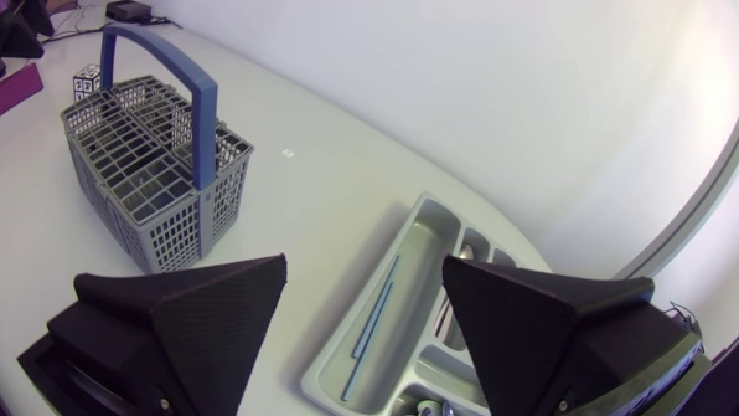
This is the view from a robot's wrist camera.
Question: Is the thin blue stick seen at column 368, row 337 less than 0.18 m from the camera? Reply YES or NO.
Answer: NO

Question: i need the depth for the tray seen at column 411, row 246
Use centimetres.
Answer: It's about 44.6 cm away.

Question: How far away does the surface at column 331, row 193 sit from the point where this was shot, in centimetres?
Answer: Around 45.1 cm.

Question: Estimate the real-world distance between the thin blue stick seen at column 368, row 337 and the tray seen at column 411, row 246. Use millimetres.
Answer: Around 180 mm.

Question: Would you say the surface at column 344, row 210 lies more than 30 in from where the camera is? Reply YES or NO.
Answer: NO

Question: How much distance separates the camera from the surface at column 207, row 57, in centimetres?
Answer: Looks like 58.6 cm.

